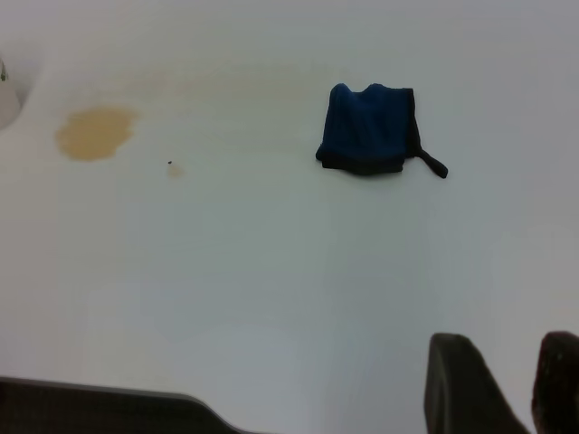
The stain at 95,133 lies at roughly 62.5 centimeters from the camera.
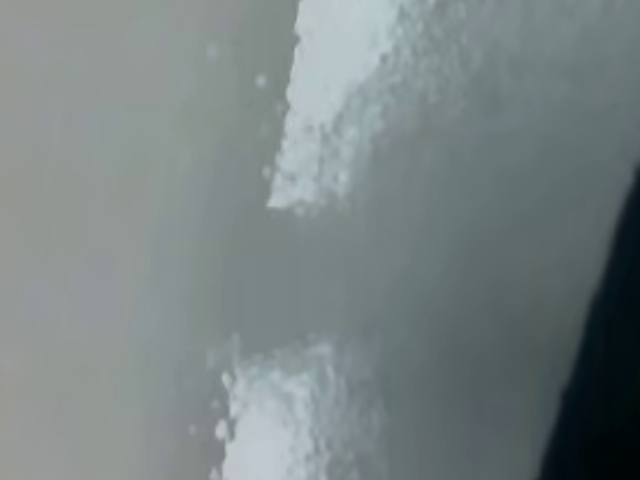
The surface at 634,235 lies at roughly 12.5 centimeters from the camera.
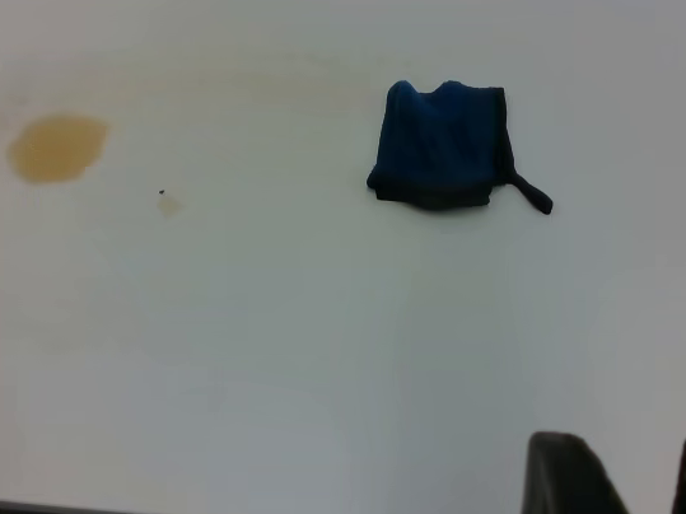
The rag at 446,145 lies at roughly 60.3 centimeters from the camera.
